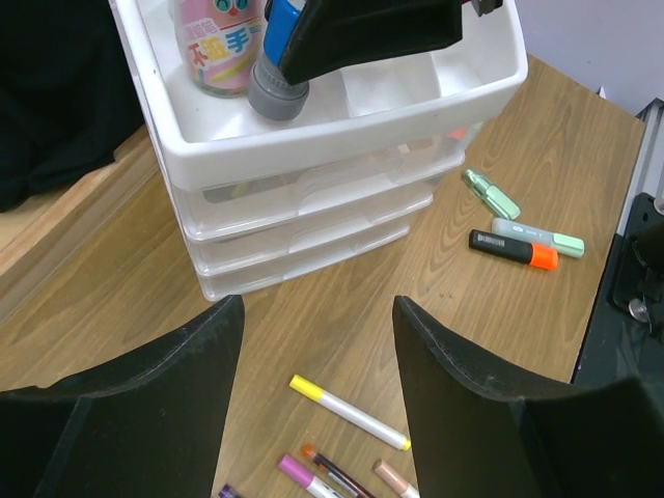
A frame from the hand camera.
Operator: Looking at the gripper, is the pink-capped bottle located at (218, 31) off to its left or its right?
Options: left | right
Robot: left
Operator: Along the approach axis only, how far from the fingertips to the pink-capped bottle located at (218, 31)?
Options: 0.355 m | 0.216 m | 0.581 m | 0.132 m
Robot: 0.132 m
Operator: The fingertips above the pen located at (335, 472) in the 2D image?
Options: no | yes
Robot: yes
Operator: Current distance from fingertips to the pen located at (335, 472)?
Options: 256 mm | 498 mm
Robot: 256 mm
